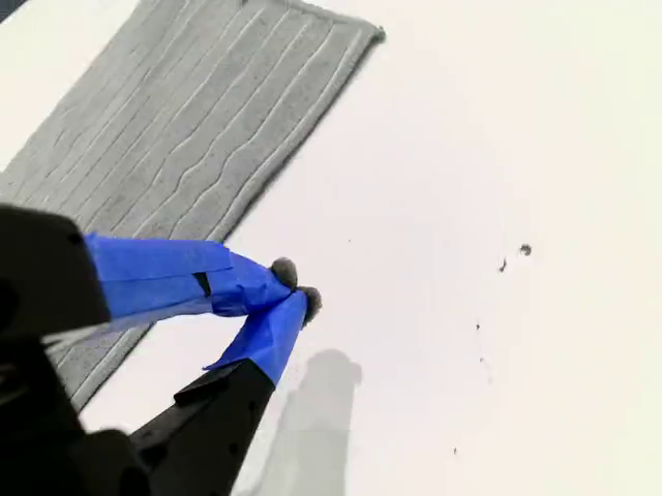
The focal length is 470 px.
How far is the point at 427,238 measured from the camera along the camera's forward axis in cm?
17.6

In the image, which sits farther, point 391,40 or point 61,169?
point 61,169

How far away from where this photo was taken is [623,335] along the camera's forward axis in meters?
0.131

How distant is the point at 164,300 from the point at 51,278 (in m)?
0.023

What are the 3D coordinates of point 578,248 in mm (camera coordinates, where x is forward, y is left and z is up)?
(147, -76, 0)

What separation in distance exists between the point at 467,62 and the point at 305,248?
0.107 meters

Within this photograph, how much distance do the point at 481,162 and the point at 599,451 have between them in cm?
10.3

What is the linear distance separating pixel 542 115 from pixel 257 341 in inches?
5.31

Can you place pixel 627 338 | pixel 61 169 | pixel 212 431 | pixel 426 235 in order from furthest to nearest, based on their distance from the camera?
pixel 61 169 → pixel 426 235 → pixel 627 338 → pixel 212 431

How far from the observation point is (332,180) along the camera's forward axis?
0.214 m

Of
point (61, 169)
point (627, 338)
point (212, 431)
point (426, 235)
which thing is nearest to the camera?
point (212, 431)

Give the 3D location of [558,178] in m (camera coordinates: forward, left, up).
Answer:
(0.160, -0.076, 0.024)

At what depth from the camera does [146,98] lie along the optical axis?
0.322 m

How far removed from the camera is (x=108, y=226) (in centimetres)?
28.1

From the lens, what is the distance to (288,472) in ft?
0.535

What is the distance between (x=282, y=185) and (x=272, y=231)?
0.084 ft

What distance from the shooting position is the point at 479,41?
0.674 feet

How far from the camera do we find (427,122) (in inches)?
7.91

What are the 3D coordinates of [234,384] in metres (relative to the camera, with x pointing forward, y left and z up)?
(0.093, 0.020, -0.027)

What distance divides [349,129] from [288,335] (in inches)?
5.25

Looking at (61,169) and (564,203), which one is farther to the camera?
(61,169)

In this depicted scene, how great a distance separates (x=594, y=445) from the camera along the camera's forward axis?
0.404ft
